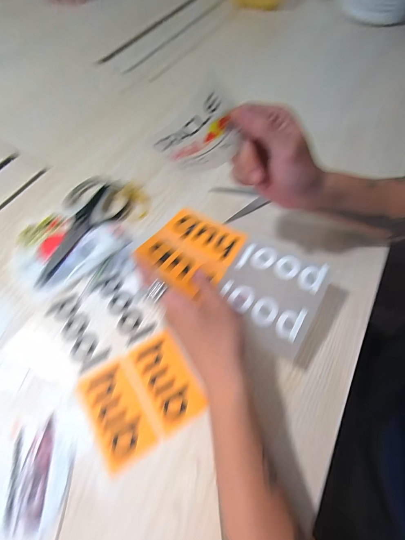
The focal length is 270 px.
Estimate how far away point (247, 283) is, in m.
0.297
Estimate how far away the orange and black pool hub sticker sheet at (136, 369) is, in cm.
31.2
